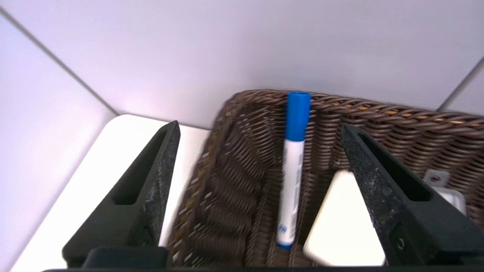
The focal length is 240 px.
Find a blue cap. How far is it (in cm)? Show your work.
Location: (298, 98)
Endpoints: (295, 141), (299, 92)
Size in the image = sqrt((299 - 295)^2 + (141 - 92)^2) = 49 px
Actual size ≈ 3.9 cm
Depth = focal length * actual size / size in the image = 240 * 3.9 / 49 = 19.1 cm
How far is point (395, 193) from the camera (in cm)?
8.1
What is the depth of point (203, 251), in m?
0.189
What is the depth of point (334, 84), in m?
0.192
